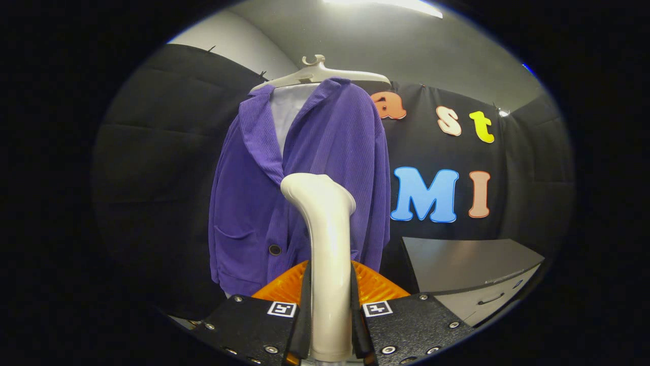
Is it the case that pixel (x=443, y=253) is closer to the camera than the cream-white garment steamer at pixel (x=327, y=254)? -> No
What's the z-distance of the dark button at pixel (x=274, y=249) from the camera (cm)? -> 24.1 cm
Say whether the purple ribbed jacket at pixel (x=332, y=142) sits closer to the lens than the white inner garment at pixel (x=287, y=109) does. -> Yes
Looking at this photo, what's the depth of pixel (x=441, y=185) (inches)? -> 28.2 in
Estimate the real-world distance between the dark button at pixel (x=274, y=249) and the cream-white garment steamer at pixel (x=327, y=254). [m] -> 0.167 m
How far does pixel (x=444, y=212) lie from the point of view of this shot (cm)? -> 69.9 cm
